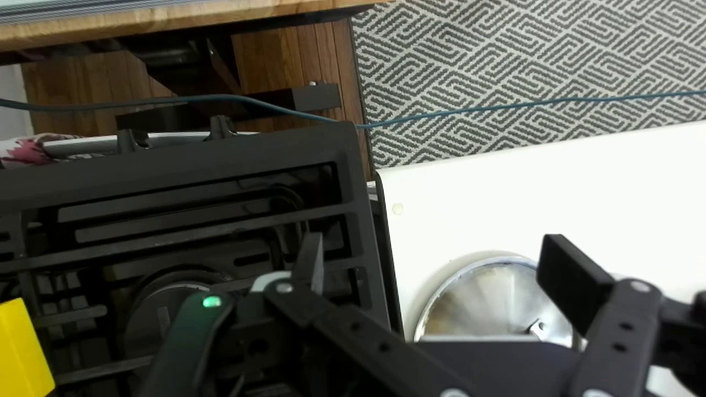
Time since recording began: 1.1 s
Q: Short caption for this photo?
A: Robot gripper above a kitchen stove and counter
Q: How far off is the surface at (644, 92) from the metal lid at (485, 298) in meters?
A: 1.56 metres
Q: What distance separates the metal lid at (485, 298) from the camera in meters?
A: 0.43 metres, roughly.
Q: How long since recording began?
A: It has been 1.1 seconds since recording began.
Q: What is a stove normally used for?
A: Cooking food
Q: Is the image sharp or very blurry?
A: Reasonably sharp
